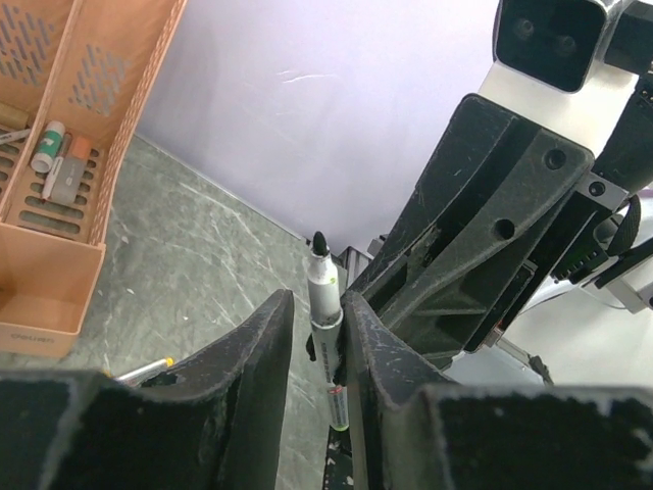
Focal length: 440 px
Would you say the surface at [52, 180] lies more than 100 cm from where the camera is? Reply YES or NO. NO
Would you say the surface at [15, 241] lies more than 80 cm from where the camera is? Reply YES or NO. NO
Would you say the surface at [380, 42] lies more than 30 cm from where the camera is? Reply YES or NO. YES
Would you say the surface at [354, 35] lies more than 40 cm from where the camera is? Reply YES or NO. YES
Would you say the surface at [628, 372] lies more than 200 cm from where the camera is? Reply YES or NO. NO
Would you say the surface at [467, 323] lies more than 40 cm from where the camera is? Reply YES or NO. NO
